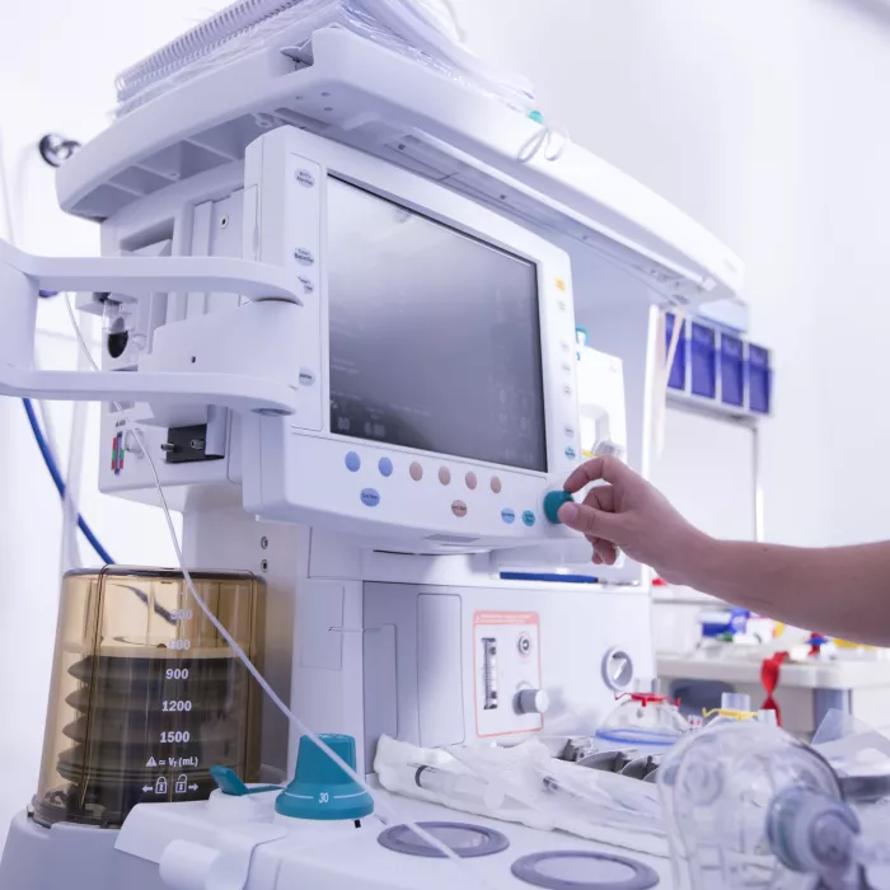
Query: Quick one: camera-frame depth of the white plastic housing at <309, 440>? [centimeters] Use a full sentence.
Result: The depth of the white plastic housing at <309, 440> is 110.8 centimetres.
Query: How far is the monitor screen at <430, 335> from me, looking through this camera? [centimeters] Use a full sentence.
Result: The depth of the monitor screen at <430, 335> is 124.2 centimetres.
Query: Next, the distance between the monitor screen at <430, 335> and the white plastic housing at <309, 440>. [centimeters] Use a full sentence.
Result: The distance from the monitor screen at <430, 335> to the white plastic housing at <309, 440> is 18.3 centimetres.
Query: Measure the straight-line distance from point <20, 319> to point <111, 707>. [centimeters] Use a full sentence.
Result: Point <20, 319> and point <111, 707> sit about 31.6 centimetres from each other.
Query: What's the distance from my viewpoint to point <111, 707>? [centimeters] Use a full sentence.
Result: The z-distance from the camera to point <111, 707> is 117.5 centimetres.
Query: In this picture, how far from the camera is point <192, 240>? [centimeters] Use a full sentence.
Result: The photo places point <192, 240> at a depth of 129.5 centimetres.
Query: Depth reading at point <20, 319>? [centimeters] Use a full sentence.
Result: Looking through the camera, point <20, 319> is about 106.6 centimetres away.
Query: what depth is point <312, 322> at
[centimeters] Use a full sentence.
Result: Point <312, 322> has a depth from the camera of 113.1 centimetres.
